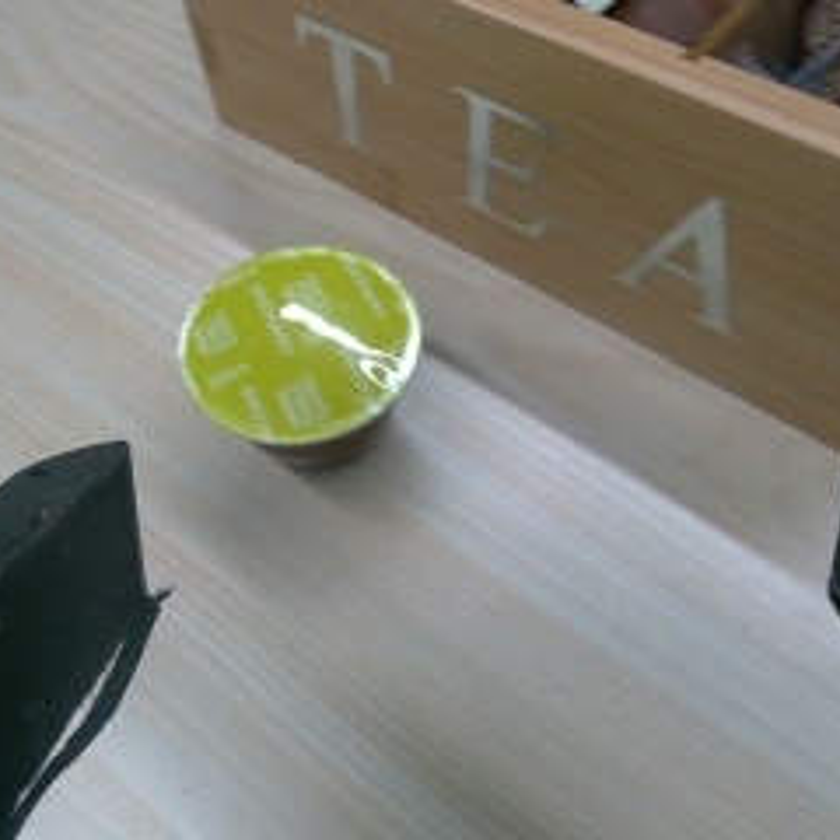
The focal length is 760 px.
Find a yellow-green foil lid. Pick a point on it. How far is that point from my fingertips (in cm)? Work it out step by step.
Where the fingertips would meet: at (478, 463), depth ≈ 11.2 cm
Yellow-green foil lid: at (299, 341), depth ≈ 16.5 cm
Forward = object depth - fingertip depth = 16.5 - 11.2 = 5.3 cm
Right of the fingertips ≈ -3.5 cm
Down from the fingertips ≈ -2.3 cm
Straight-line distance = √(forward² + right² + down²) = √(5.3² + (-3.5)² + (-2.3)²) = 6.8 cm
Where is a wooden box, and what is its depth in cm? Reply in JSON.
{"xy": [831, 260], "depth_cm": 15.1}
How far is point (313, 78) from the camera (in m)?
0.212
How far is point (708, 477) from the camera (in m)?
0.185
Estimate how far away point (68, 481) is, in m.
0.076
